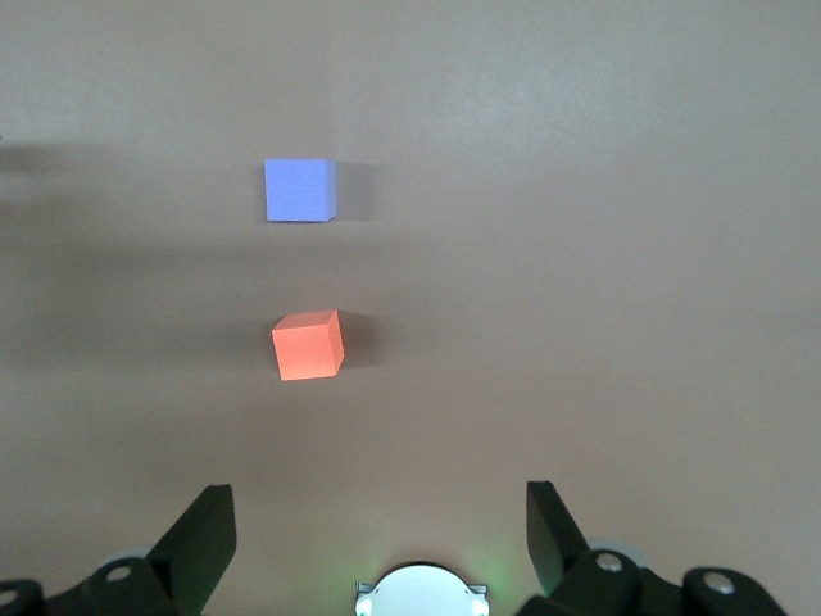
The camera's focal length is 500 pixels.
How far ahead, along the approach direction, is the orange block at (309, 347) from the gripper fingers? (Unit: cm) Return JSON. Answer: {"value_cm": 39.3}
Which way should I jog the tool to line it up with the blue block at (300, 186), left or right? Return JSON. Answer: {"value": "left"}
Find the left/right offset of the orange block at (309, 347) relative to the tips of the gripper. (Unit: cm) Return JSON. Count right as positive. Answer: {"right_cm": -10.2}
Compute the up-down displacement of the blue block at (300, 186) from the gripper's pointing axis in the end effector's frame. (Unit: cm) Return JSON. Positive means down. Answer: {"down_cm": -14.5}
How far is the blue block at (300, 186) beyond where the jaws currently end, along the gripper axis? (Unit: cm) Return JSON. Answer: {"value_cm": 36.2}
